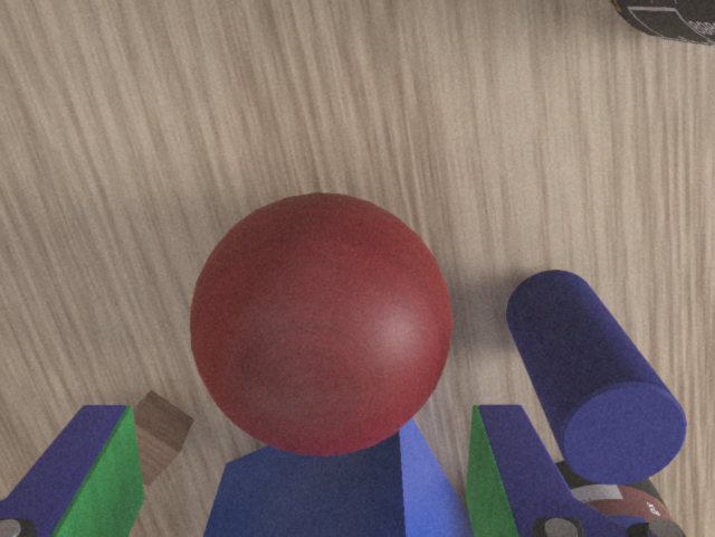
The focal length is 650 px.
How far off are the gripper fingertips from point <370, 112> in cm? Roughly is fine. Write numbers in words.
Answer:
Ten centimetres.
Quick check: fingertips to the ball, along the approach axis, how far in cm? Roughly is fine. Write numbers in words.
Answer:
Two centimetres.
For the cylinder near <593, 382>, what's the left/right correction for the gripper in cm? Roughly is fine. Write numbers in words.
Answer:
Right seven centimetres.
Determine the axial distance between the fingertips and the cube near <159, 434>. [cm] Roughly is fine. Write numbers in words.
Answer:
Seven centimetres.
how much further does the gripper need to advance to be level with point <348, 58>
[cm] Roughly is fine. Write numbers in words.
Answer:
Nine centimetres.
